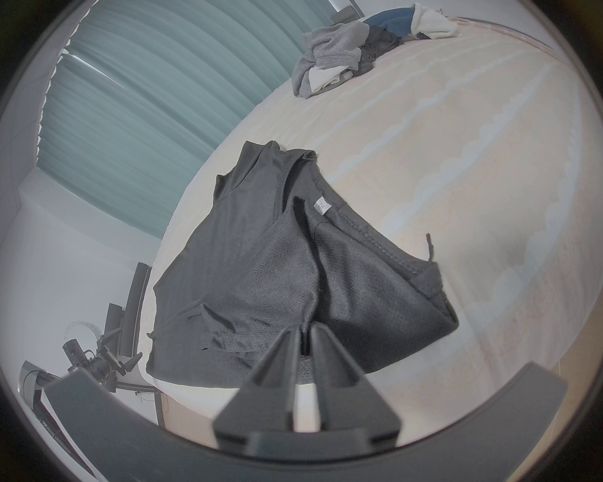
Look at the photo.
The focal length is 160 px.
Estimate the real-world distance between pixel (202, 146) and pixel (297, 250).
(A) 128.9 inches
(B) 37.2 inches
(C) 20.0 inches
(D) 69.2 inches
D

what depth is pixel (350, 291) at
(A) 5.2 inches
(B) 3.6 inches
B

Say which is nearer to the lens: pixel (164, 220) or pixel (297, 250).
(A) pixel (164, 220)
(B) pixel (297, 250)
B

